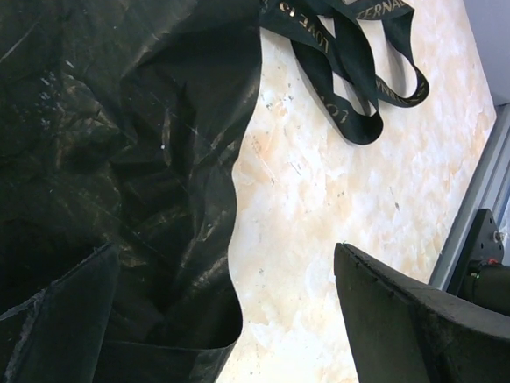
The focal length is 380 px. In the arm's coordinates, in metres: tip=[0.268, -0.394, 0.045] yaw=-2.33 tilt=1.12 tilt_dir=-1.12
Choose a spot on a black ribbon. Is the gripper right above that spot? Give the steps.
Black ribbon: at (329, 54)
Going straight down, the gripper lands at: (185, 253)
Gap right in the picture: about 0.109 m
Gap up in the picture: about 0.134 m
Picture right, in the arm's axes = (cos(yaw), sin(yaw)) = (cos(-2.33), sin(-2.33)) = (-0.688, -0.725)
Picture up, in the arm's axes = (-sin(yaw), cos(yaw)) = (0.725, -0.688)
Move = gap right * picture right + gap up * picture up = 0.109 * (-0.688, -0.725) + 0.134 * (0.725, -0.688) = (0.022, -0.171) m
Goal = tip + move = (0.268, -0.394) + (0.022, -0.171) = (0.290, -0.565) m
Length of the move = sqrt(0.022^2 + (-0.171)^2) = 0.172 m
Lined up (within 0.02 m)? 0.172 >= 0.02, so no
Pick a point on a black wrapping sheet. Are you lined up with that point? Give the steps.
Black wrapping sheet: at (51, 108)
Going straight down, the gripper lands at: (185, 253)
Gap right in the picture: about -0.064 m
Gap up in the picture: about 0.050 m
Picture right, in the arm's axes = (cos(yaw), sin(yaw)) = (cos(-2.33), sin(-2.33)) = (-0.688, -0.725)
Picture up, in the arm's axes = (-sin(yaw), cos(yaw)) = (0.725, -0.688)
Move = gap right * picture right + gap up * picture up = -0.064 * (-0.688, -0.725) + 0.050 * (0.725, -0.688) = (0.080, 0.012) m
Goal = tip + move = (0.268, -0.394) + (0.080, 0.012) = (0.348, -0.382) m
Length of the move = sqrt(0.080^2 + 0.012^2) = 0.081 m
Lined up (within 0.02 m)? 0.081 >= 0.02, so no
